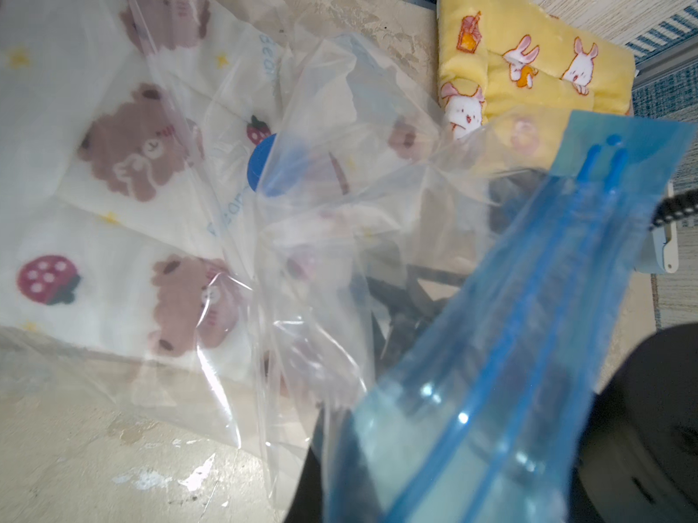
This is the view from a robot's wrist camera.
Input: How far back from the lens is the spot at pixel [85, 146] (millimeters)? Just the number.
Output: 218
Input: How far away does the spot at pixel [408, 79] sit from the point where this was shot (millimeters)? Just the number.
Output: 347
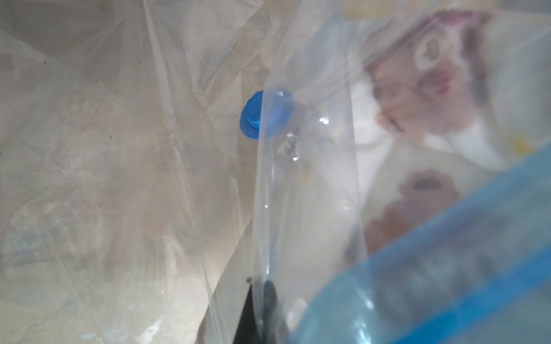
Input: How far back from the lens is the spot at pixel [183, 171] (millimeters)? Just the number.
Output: 261
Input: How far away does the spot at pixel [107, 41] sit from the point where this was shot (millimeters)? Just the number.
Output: 233
